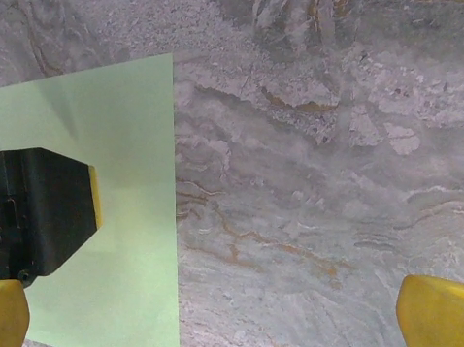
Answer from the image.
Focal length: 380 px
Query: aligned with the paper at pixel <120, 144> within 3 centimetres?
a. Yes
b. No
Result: b. No
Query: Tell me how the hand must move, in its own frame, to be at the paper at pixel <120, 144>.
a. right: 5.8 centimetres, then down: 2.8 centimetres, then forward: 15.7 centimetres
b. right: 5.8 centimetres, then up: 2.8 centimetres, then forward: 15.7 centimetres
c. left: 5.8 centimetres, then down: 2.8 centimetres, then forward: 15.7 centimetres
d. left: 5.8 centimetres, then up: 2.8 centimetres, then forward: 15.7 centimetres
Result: c. left: 5.8 centimetres, then down: 2.8 centimetres, then forward: 15.7 centimetres
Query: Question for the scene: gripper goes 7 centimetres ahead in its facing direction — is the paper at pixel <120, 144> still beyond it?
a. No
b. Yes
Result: b. Yes
